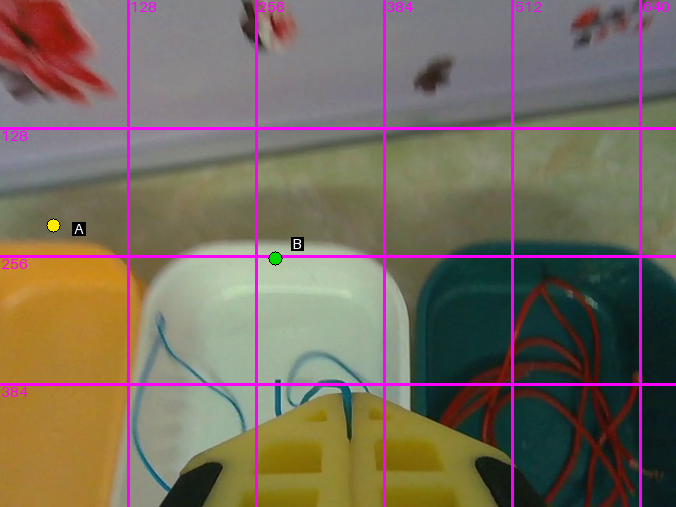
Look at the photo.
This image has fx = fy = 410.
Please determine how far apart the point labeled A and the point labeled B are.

21.3 cm

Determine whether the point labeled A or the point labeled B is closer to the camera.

the point labeled B

